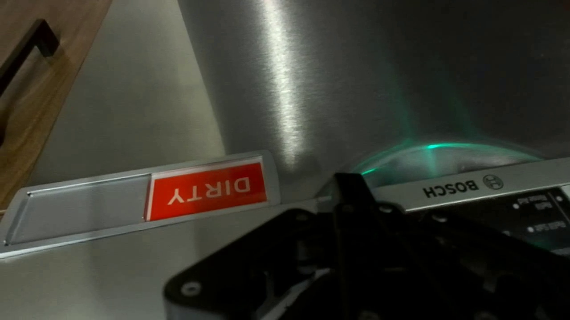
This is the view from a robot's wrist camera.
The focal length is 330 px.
Relative to the BOSCH lettering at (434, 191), is the camera's pointing error a leftward one?
yes
If the BOSCH lettering stays put and the red-panelled sign is nudged sideways toward it, is the red-panelled sign nudged left or right?
right
